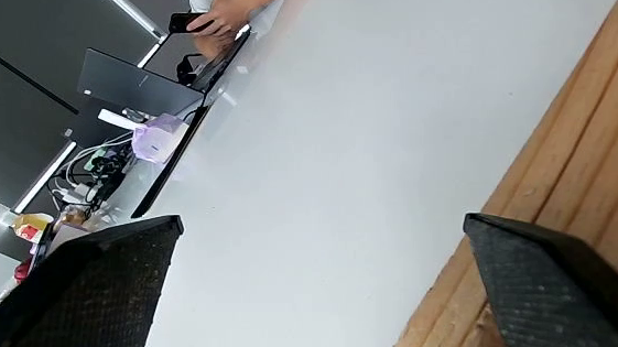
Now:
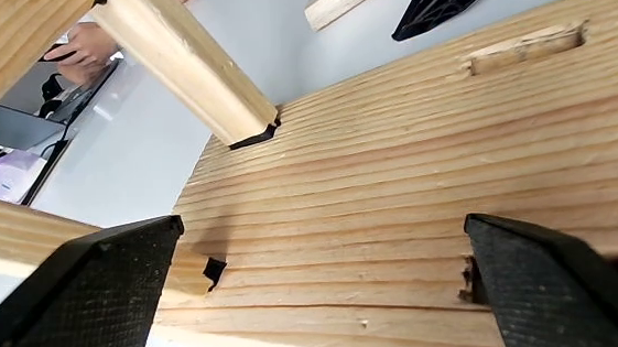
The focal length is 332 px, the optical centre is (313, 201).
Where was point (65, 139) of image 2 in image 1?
[204, 105]
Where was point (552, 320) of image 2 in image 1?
on the gripper
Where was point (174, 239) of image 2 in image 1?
on the gripper
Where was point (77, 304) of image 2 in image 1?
on the gripper
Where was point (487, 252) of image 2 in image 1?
on the gripper
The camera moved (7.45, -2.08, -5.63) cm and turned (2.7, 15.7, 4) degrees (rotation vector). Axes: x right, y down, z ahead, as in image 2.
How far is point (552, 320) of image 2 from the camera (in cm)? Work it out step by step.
Same point in image 1: it moves with the camera, so can't triangulate
Depth ~ 6.3 cm
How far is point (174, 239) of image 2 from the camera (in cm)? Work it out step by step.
Same point in image 1: it moves with the camera, so can't triangulate
Depth ~ 9.7 cm
